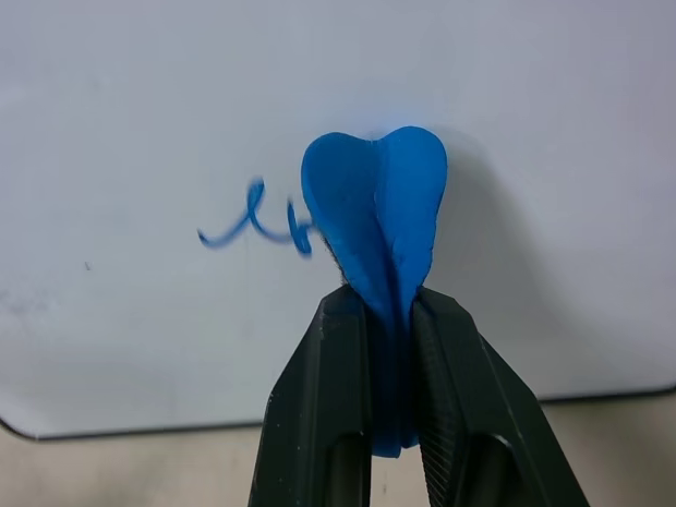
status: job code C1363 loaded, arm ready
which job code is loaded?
C1363
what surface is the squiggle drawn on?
a white board with a dark edge
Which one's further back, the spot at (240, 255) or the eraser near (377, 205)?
spot at (240, 255)
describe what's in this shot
A dark two-jaw gripper pinches a blue, eraser-like object against a white board, next to a squiggle of blue marker.
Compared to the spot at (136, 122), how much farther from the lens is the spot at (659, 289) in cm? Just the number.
2.1
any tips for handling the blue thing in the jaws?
Keep a steady grip on its narrow pinched part and press only lightly when wiping.
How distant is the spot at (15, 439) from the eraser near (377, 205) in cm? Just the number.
23.3
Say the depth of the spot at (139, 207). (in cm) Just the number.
12.9
